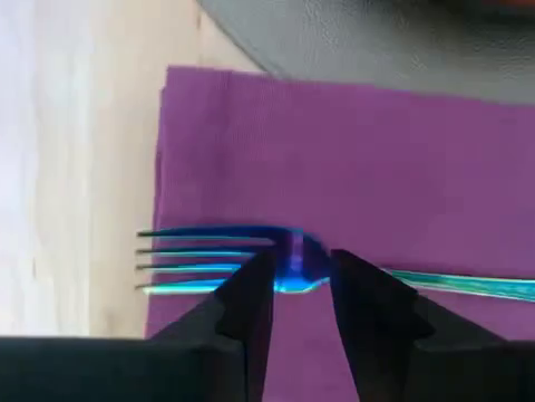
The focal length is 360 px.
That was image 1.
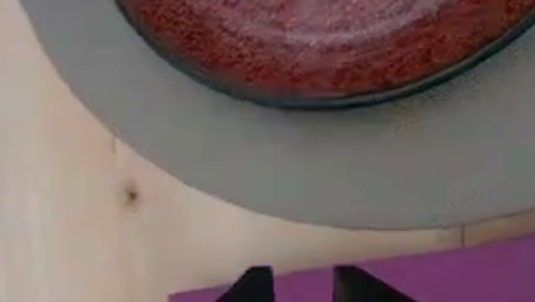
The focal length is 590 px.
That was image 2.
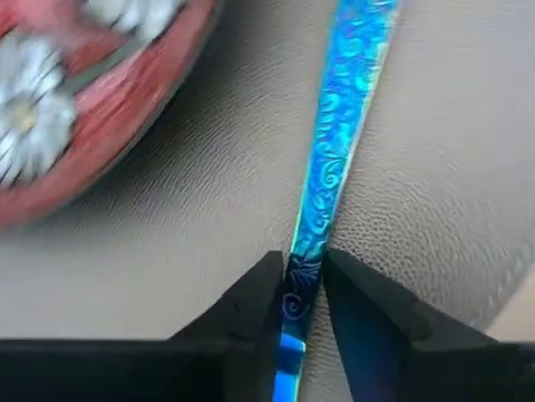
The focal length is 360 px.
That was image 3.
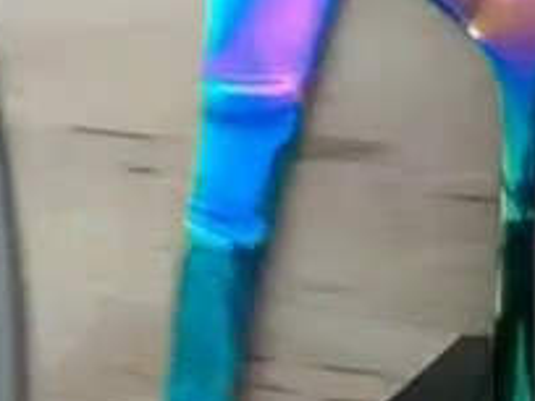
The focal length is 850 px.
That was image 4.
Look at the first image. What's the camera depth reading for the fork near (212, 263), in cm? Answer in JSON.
{"estimate_cm": 13.7}

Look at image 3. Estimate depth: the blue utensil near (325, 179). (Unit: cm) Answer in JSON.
{"estimate_cm": 9.2}

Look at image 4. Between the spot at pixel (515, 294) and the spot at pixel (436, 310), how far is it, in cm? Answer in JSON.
{"estimate_cm": 1.2}

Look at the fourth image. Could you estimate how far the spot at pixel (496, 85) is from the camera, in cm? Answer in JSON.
{"estimate_cm": 10.3}

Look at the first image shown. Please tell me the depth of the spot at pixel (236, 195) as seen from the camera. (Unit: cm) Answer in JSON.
{"estimate_cm": 13.4}

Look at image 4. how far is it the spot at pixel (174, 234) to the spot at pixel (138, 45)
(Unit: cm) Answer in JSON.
{"estimate_cm": 2.6}

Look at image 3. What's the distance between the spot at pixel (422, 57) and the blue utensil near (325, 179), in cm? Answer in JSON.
{"estimate_cm": 4.1}

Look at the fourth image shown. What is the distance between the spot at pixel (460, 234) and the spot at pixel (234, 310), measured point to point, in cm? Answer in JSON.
{"estimate_cm": 3.4}

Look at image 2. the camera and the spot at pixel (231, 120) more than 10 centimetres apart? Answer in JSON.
{"estimate": true}

